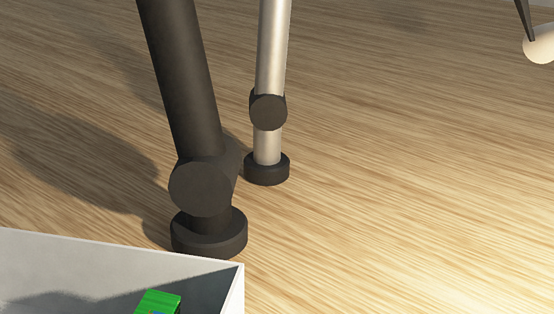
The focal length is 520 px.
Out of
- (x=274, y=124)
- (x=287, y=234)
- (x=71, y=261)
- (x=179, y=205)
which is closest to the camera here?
(x=71, y=261)

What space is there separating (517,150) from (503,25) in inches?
44.55

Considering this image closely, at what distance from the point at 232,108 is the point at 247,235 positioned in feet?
1.678

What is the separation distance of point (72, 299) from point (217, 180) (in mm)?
228

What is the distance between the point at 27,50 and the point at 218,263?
131.2cm

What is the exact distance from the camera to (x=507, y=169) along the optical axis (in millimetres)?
1002

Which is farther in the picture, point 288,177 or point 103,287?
point 288,177

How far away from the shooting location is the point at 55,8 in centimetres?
207.2

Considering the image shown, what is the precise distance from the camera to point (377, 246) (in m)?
0.778

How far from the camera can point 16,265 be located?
61.9 centimetres

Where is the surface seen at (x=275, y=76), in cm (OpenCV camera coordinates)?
(-0.3, -13.1, 84.0)

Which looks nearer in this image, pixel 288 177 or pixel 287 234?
pixel 287 234

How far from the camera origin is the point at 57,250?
0.594m

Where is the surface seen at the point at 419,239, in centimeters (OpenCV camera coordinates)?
(22.0, 12.7, 79.8)

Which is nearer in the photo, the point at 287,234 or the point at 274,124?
the point at 287,234

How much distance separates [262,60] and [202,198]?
0.265m

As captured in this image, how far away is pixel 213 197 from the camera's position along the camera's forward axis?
686 mm

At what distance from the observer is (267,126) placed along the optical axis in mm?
870

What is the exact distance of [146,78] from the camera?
1.392m

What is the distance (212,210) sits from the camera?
0.696 m

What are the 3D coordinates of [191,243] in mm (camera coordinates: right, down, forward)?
(-120, 120, 720)

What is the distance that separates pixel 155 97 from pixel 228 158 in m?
0.635

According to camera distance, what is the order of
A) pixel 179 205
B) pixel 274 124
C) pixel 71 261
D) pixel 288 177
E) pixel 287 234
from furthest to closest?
1. pixel 288 177
2. pixel 274 124
3. pixel 287 234
4. pixel 179 205
5. pixel 71 261
